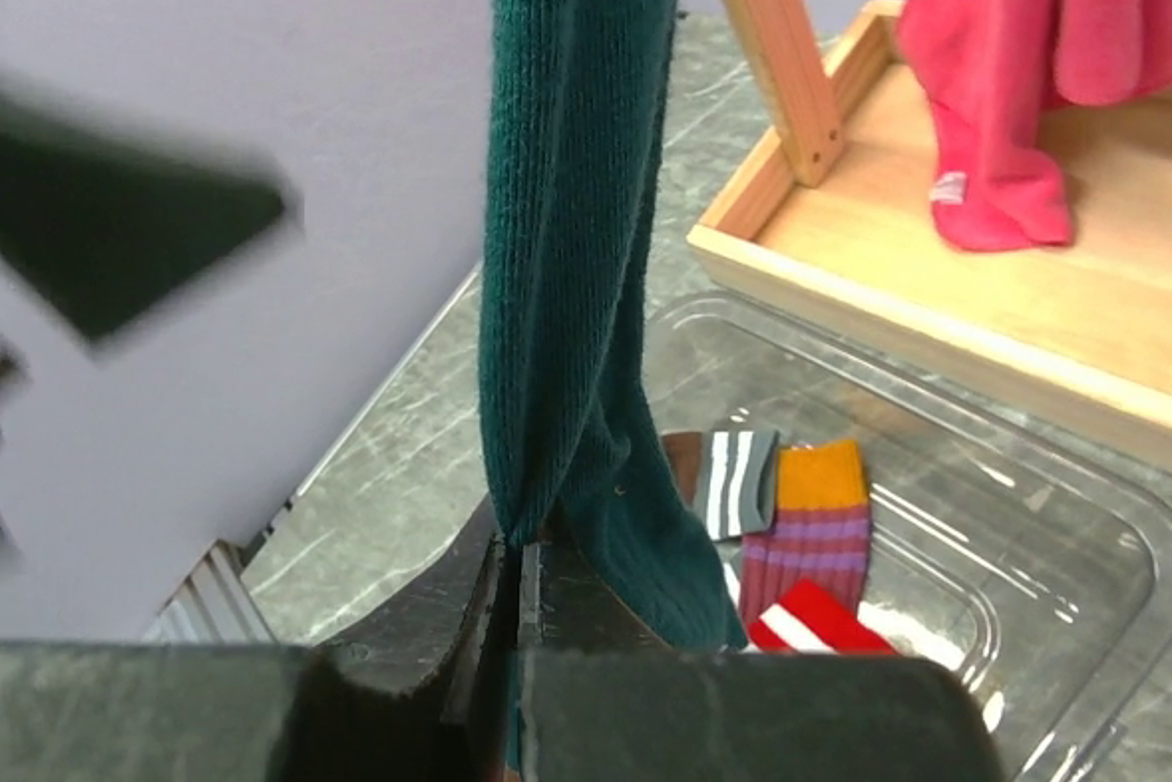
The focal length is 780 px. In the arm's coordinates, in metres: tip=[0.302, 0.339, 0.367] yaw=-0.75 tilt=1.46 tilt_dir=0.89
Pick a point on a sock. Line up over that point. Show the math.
Sock: at (820, 536)
Going straight down, the gripper lands at: (887, 759)
Error right in the picture ≈ -0.011 m
Error up in the picture ≈ 0.123 m
Picture right, in the arm's axes = (cos(yaw), sin(yaw)) = (cos(-0.75), sin(-0.75)) = (0.732, -0.682)
Picture up, in the arm's axes = (-sin(yaw), cos(yaw)) = (0.682, 0.732)
Move = error right × picture right + error up × picture up = -0.011 × (0.732, -0.682) + 0.123 × (0.682, 0.732) = (0.076, 0.098) m
Goal = tip + move = (0.302, 0.339) + (0.076, 0.098) = (0.378, 0.437) m
Distance to move = √(0.076² + 0.098²) = 0.124 m
Lined up before moving (within 0.02 m)? 0.124 ≥ 0.02, so no
